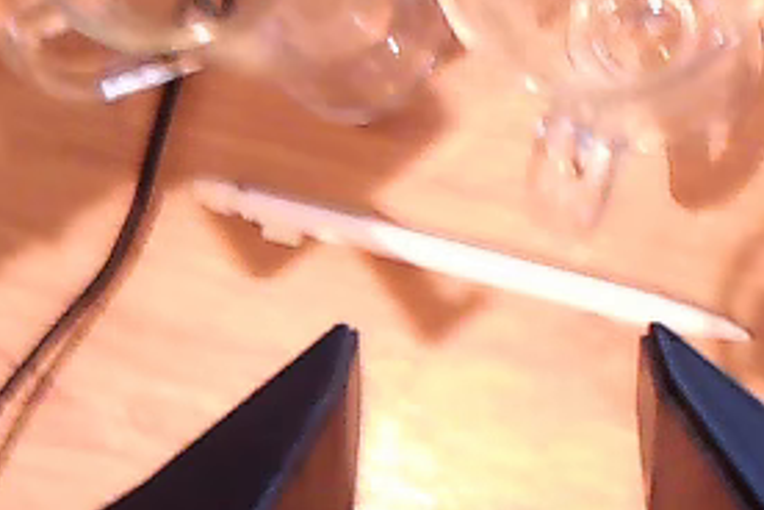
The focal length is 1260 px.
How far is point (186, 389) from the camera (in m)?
0.339
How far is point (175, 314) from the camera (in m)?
0.343
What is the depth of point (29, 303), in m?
0.353
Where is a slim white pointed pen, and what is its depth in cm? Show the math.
Pixel: (283, 217)
Endpoints: (197, 198), (743, 331)
Apparent size = √((743 - 197)² + (331 - 198)²) = 562 px
True size ≈ 15.0 cm
Distance from the camera = focal length × true size / apparent size = 1260 × 15.0 / 562 = 33.6 cm
